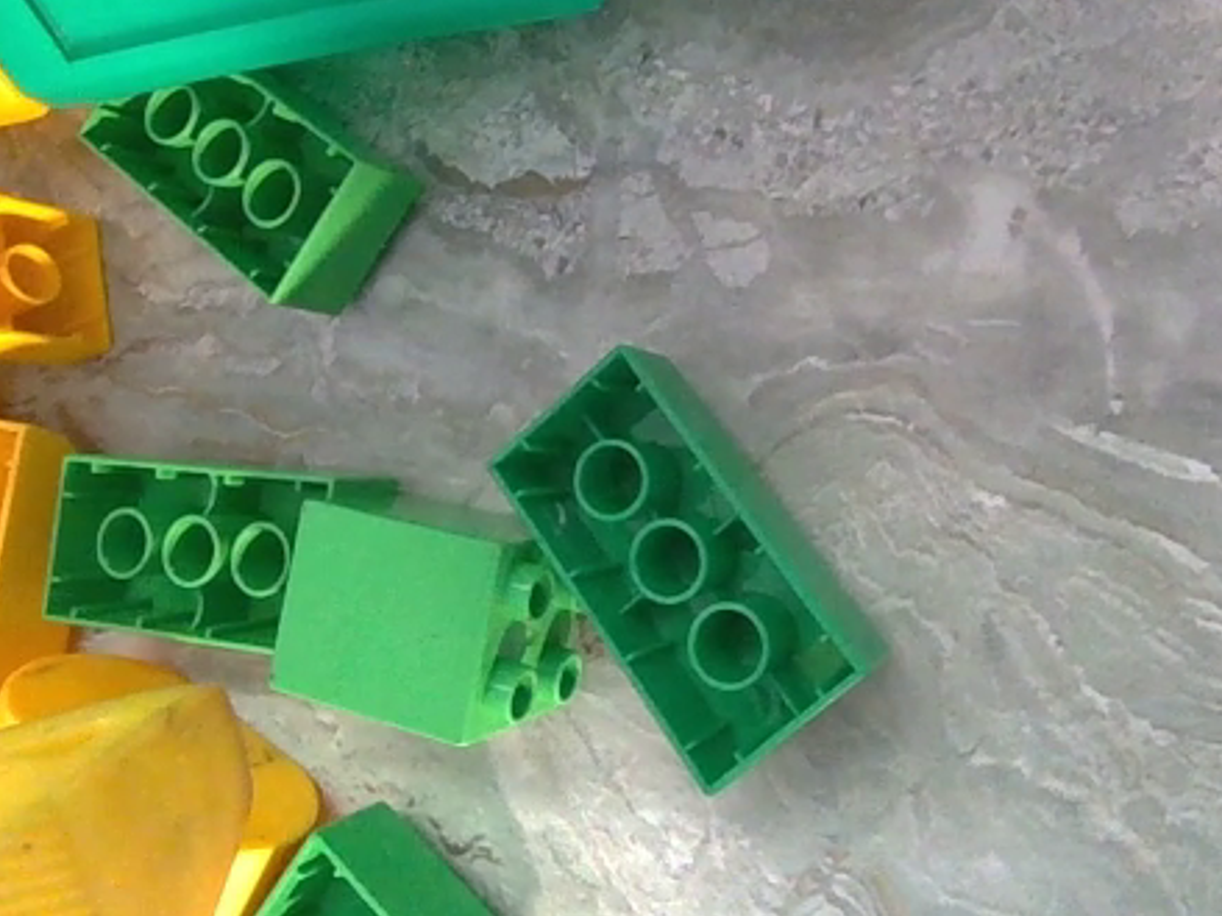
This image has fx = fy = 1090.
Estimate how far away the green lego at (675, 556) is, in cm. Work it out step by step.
True size ≈ 6.4 cm
Edge pixels: (559, 403), (802, 725)
Apparent size = √((802 - 559)² + (725 - 403)²) = 403 px
Distance = focal length × true size / apparent size = 1090 × 6.4 / 403 = 17.3 cm
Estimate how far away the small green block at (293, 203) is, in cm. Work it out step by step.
True size ≈ 5.8 cm
Edge pixels: (149, 95), (374, 264)
Apparent size = √((374 - 149)² + (264 - 95)²) = 281 px
Distance = focal length × true size / apparent size = 1090 × 5.8 / 281 = 22.5 cm
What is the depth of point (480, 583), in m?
0.169
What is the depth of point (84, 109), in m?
0.251
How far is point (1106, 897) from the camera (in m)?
0.165
